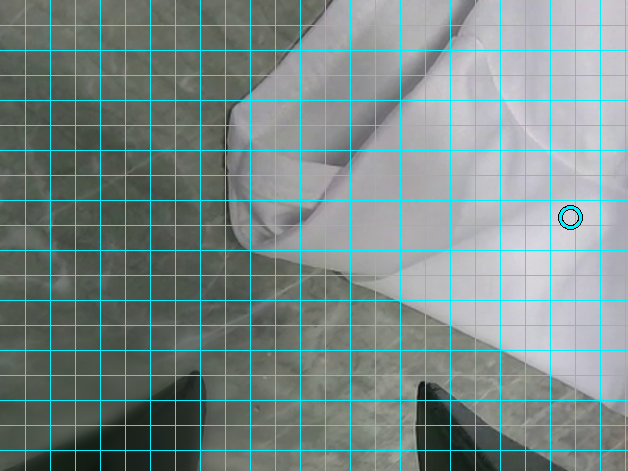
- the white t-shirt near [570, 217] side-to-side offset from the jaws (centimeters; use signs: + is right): 11.2
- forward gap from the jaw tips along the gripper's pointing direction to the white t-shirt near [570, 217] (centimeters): 12.3
